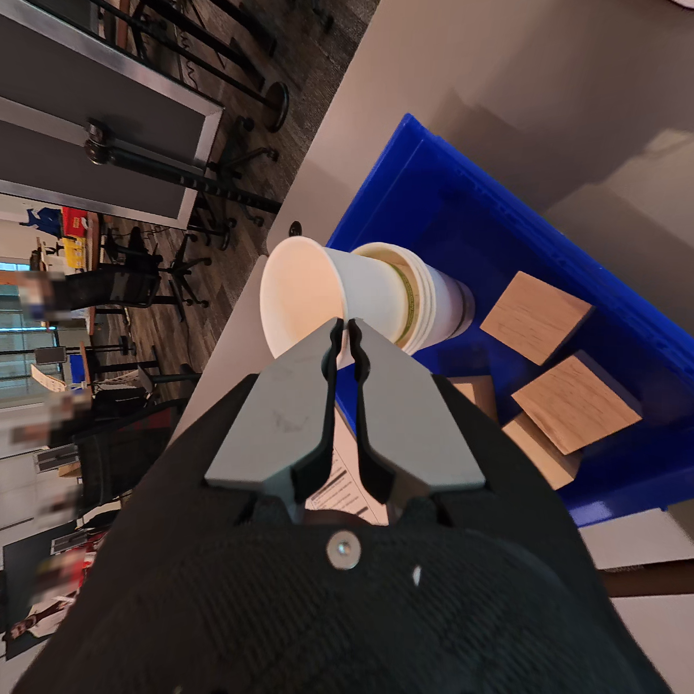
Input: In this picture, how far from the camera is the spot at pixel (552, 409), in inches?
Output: 8.1
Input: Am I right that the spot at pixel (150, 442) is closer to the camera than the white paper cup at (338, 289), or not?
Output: no
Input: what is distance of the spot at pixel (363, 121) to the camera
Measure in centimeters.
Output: 36.4
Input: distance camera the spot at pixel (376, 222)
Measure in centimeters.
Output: 27.8
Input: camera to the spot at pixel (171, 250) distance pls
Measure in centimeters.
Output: 319.8
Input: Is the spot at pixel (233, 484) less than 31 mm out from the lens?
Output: no
